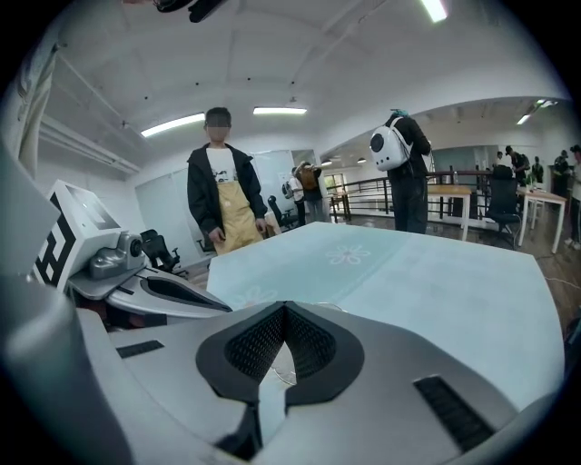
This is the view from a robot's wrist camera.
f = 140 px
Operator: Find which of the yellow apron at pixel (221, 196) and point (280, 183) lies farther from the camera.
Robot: Point (280, 183).
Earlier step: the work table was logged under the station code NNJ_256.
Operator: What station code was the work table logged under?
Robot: NNJ_256
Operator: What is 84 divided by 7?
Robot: 12
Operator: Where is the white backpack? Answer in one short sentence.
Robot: The white backpack is on the back of a person in dark clothes.
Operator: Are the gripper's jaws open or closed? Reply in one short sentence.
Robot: The gripper's jaws are closed at the tips.
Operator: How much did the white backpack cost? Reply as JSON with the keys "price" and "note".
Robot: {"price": null, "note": "The photo can't show what the backpack cost."}
